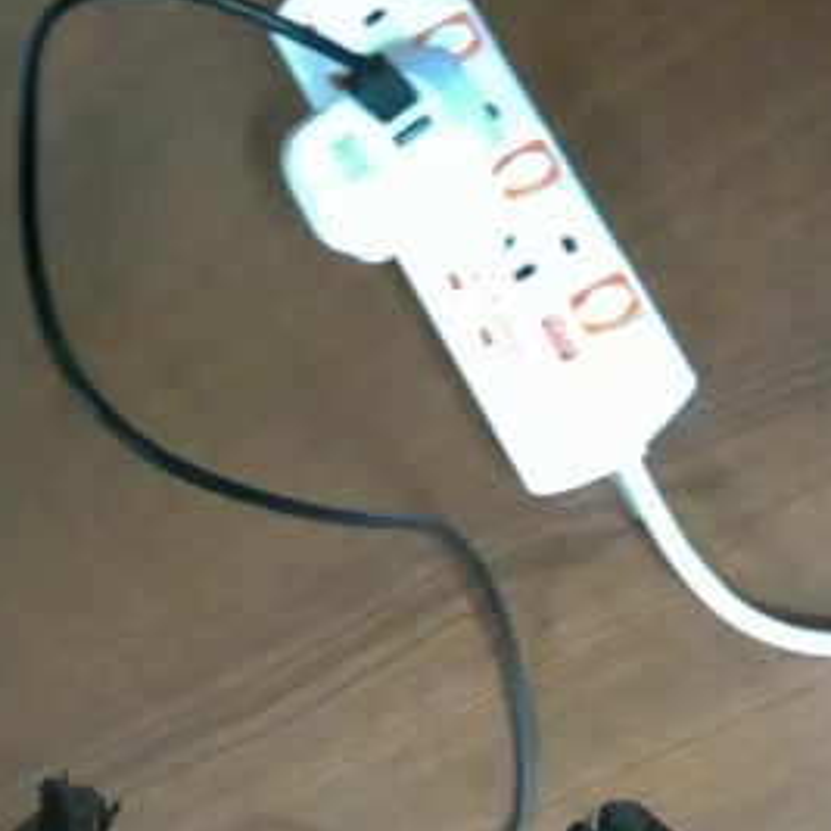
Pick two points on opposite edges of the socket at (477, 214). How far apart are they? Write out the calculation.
Actual size: about 6.8 cm
Edges: (396, 261), (569, 162)
Apparent size = sqrt((569 - 396)^2 + (261 - 162)^2) = 199 px
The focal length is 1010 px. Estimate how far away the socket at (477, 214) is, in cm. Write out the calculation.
Depth = focal length * actual size / apparent size = 1010 * 6.8 / 199 = 34.5 cm
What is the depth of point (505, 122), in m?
0.348
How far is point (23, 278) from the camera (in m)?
0.446
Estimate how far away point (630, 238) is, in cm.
35.7
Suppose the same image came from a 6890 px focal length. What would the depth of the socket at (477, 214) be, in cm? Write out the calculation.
Depth = focal length * actual size / apparent size = 6890 * 6.8 / 199 = 235.4 cm
